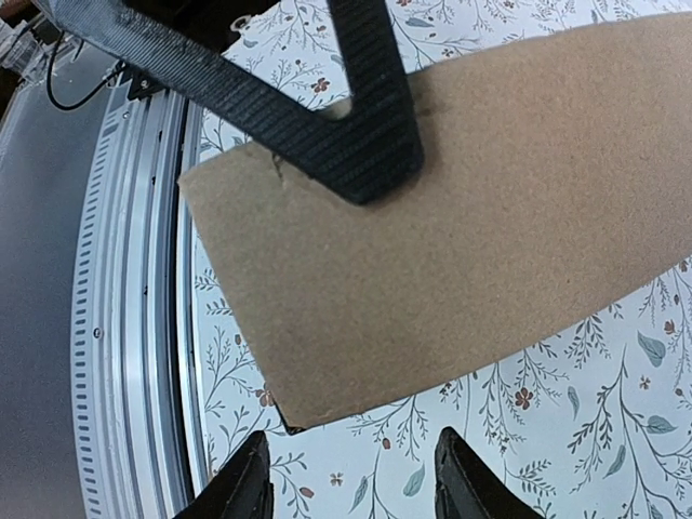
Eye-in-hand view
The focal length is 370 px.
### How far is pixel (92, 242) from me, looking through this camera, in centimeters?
It's about 34.2 centimeters away.

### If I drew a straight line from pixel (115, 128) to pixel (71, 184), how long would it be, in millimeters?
Just about 94 millimeters.

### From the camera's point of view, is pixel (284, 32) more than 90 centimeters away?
Nope.

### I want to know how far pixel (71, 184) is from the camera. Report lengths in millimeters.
Estimated at 383 millimeters.

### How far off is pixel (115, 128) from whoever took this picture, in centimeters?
Maybe 39.4 centimeters.

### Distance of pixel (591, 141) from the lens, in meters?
Its depth is about 0.060 meters.

